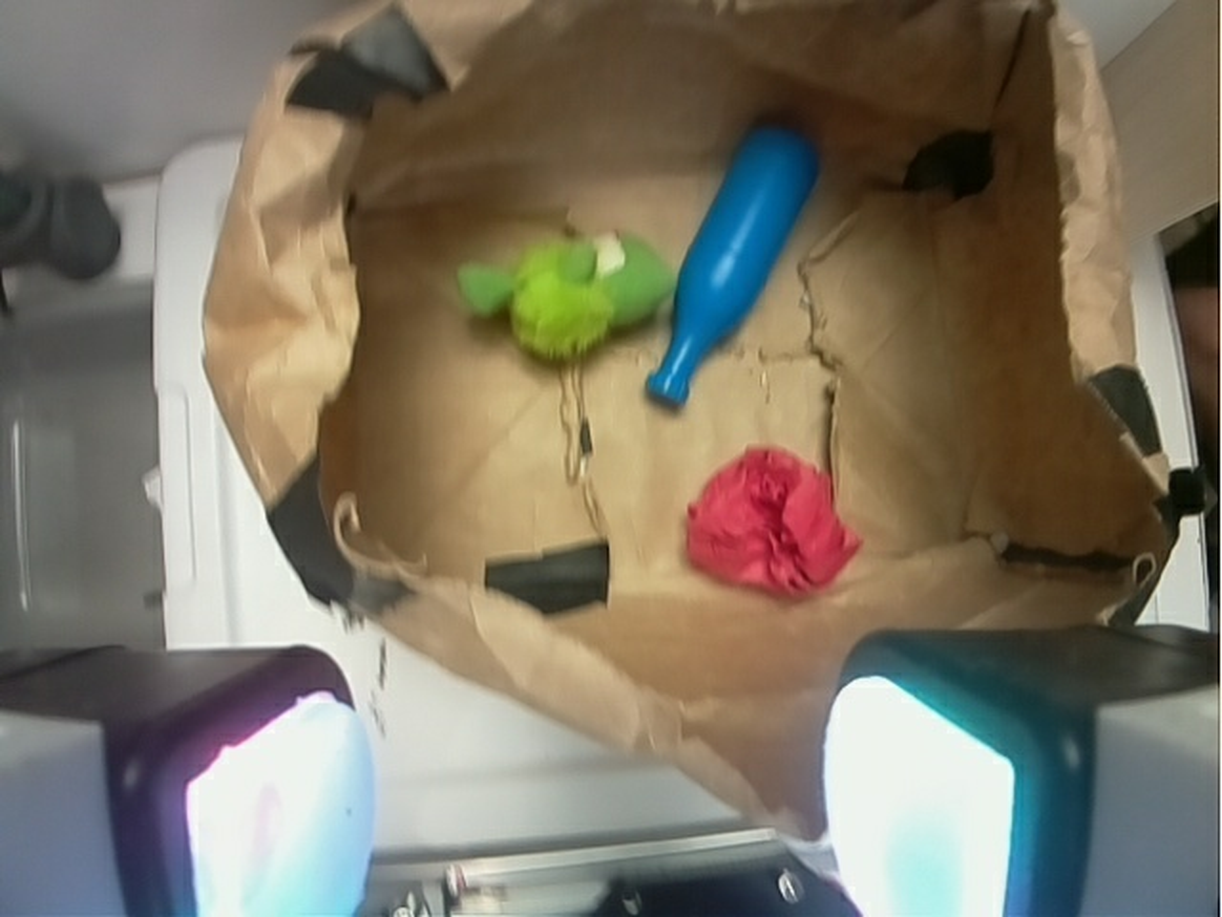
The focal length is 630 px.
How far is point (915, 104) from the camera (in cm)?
20.3
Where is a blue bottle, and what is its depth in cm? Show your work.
Location: (770, 180)
Edges: (661, 402), (793, 132)
Span in pixels = √((793 - 661)² + (402 - 132)²) = 301 px
True span ≈ 11.7 cm
Distance from the camera = focal length · true span / span in pixels = 630 · 11.7 / 301 = 24.5 cm
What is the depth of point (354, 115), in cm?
14.8
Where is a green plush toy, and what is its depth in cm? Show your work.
Location: (575, 291)
Edges: (556, 243), (586, 352)
Span in pixels = √((586 - 556)² + (352 - 243)²) = 113 px
True span ≈ 4.0 cm
Distance from the camera = focal length · true span / span in pixels = 630 · 4.0 / 113 = 22.3 cm
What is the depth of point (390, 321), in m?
0.258
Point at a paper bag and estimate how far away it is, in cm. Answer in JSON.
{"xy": [936, 342], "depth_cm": 25.8}
